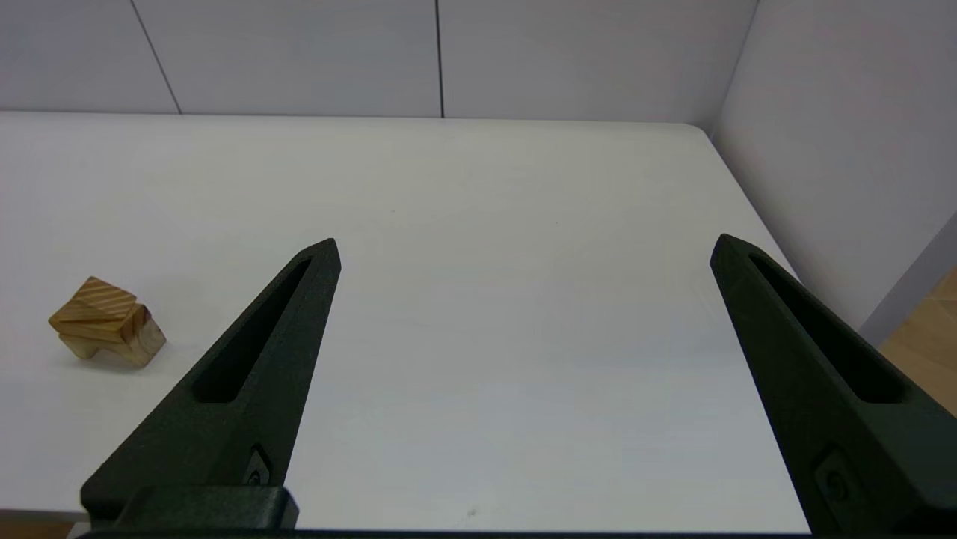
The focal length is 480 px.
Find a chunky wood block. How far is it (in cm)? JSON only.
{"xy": [101, 320], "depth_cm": 34.8}
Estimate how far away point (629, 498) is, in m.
0.295
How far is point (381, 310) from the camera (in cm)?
41.7
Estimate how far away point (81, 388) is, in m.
0.357
